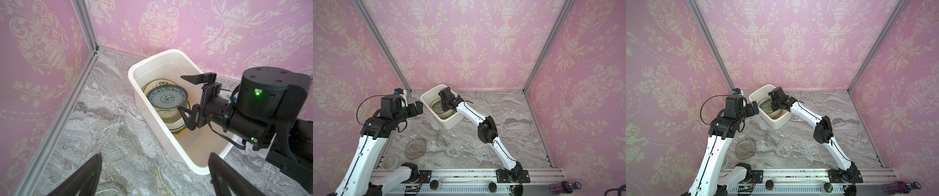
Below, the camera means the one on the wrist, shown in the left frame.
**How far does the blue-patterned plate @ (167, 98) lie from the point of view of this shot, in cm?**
approximately 44.4 centimetres

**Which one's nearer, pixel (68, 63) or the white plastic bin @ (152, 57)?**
the white plastic bin @ (152, 57)

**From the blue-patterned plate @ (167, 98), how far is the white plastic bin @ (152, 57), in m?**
approximately 0.161 metres

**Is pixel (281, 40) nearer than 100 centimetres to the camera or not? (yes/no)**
yes

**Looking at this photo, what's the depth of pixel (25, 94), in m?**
approximately 0.312 metres

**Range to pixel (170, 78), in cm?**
approximately 48.5 centimetres

